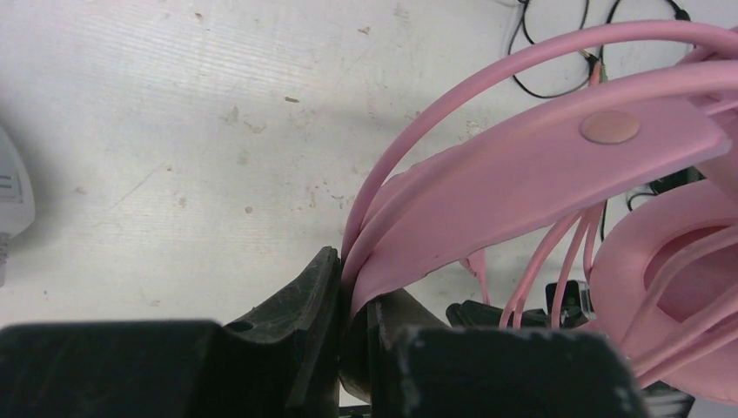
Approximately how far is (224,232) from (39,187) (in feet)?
0.485

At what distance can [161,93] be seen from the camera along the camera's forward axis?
31.0 cm

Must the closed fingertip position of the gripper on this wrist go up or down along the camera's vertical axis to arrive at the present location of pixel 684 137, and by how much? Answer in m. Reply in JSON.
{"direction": "up", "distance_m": 0.032}

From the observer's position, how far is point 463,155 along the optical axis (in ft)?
0.301

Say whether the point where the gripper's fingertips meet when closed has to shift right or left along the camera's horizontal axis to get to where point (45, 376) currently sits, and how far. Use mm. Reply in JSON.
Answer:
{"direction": "left", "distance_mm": 22}

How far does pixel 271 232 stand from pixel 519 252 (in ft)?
0.993

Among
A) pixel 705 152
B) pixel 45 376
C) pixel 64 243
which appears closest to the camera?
pixel 45 376

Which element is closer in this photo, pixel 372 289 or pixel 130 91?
pixel 372 289

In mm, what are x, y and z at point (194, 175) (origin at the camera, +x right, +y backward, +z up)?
(-154, -336, 34)

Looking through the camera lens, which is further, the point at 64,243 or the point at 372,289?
the point at 64,243

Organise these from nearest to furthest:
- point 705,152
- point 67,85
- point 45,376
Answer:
point 45,376
point 705,152
point 67,85

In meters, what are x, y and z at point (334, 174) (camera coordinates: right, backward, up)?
(-0.032, -0.373, 0.039)

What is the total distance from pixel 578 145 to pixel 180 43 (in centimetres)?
32.2

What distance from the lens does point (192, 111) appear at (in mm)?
321

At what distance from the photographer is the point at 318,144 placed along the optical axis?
360 millimetres

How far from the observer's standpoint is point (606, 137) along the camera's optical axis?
80 mm

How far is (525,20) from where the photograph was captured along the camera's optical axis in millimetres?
385

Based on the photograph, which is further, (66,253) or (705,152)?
(66,253)

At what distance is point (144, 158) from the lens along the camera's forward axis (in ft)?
1.052

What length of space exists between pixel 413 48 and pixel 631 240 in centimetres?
27.7

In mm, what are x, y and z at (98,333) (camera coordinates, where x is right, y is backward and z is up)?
(-24, -34, -11)

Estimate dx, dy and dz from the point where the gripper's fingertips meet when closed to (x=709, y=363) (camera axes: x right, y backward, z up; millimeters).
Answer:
(147, -5, -45)

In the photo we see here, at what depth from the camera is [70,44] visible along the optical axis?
0.933ft

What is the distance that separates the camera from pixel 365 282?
0.098m

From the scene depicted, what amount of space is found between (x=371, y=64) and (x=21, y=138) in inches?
11.53

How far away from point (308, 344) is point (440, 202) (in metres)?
0.045

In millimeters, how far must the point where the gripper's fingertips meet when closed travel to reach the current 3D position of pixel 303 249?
245
